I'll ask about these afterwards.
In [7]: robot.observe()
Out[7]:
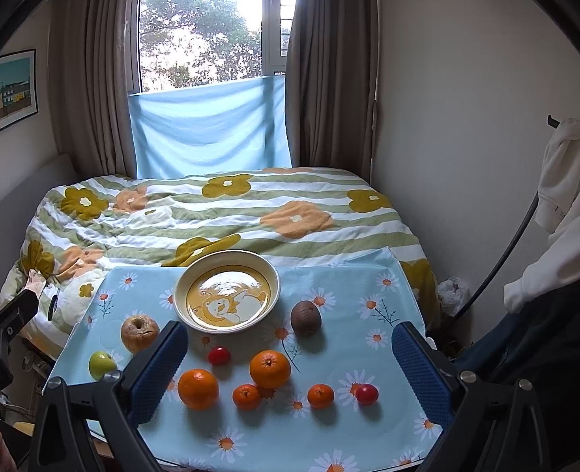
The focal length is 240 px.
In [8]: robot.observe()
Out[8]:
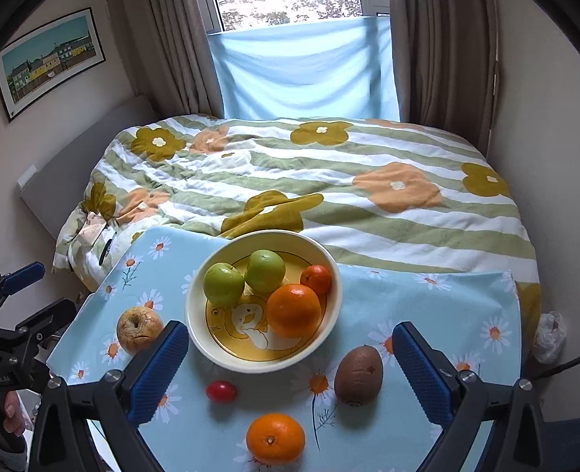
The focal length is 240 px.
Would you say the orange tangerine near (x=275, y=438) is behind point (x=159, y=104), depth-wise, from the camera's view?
no

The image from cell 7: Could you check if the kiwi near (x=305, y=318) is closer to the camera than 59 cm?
yes

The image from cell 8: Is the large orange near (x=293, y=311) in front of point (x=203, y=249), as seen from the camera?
yes

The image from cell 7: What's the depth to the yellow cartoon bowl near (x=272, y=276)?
Roughly 45.2 cm.

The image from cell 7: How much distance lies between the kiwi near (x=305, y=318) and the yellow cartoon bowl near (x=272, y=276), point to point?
About 11.8 cm.

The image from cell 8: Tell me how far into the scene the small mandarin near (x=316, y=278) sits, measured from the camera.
The small mandarin near (x=316, y=278) sits about 28.0 cm away.

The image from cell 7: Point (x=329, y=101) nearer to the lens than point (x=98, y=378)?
no

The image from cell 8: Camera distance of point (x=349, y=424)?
The camera is 19.1 cm from point (x=349, y=424).

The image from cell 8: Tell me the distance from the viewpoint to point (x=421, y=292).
About 28.2 cm from the camera.

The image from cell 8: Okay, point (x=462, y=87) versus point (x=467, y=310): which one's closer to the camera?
Going with point (x=467, y=310).

